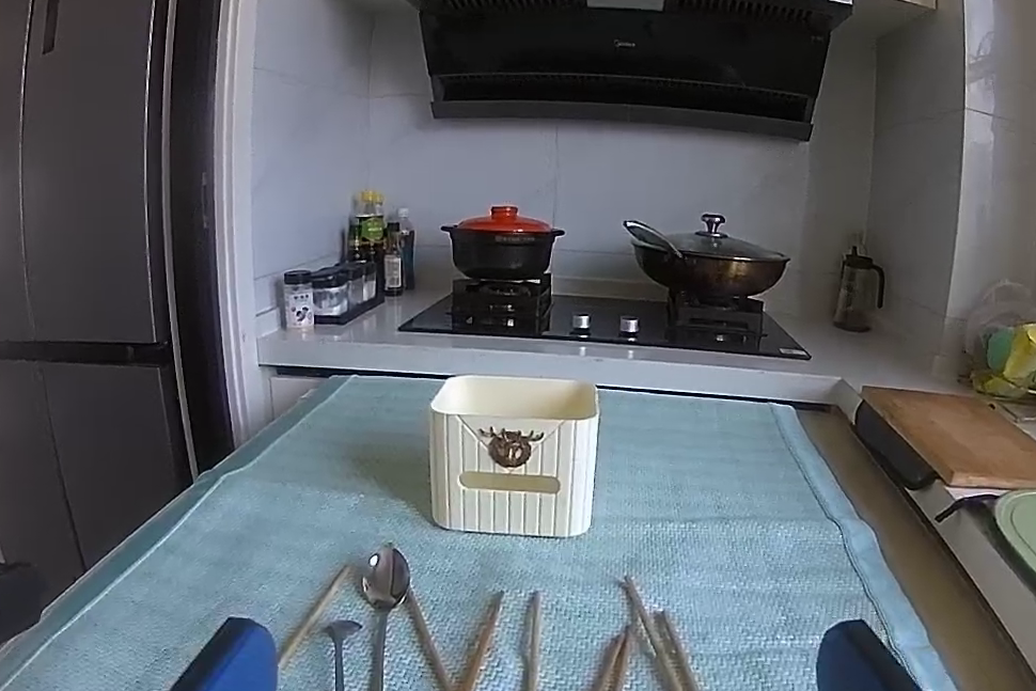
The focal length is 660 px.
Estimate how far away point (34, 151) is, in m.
0.98
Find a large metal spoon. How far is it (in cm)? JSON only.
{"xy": [385, 582], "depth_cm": 53.8}
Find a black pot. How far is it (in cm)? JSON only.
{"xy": [503, 245], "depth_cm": 124.8}
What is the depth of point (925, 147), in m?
1.08
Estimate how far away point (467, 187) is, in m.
1.54
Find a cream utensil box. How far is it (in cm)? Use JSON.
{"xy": [509, 442], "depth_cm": 61.1}
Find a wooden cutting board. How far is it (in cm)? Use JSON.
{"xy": [972, 446], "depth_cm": 68.4}
